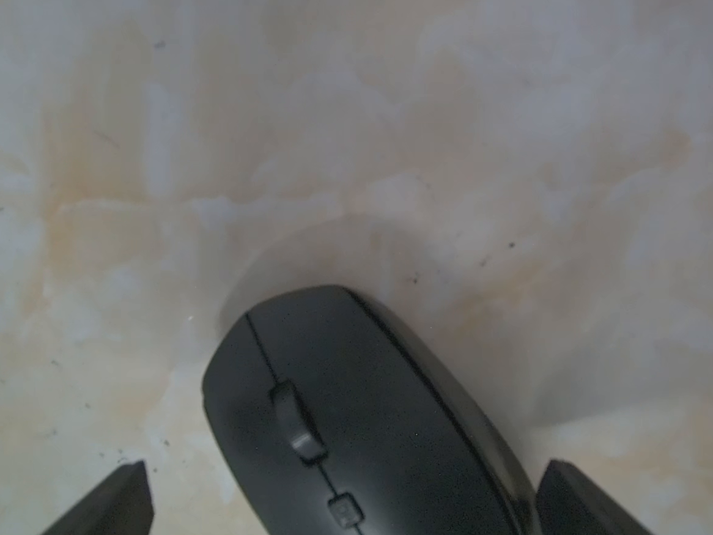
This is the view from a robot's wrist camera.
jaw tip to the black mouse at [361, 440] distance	1.5 cm
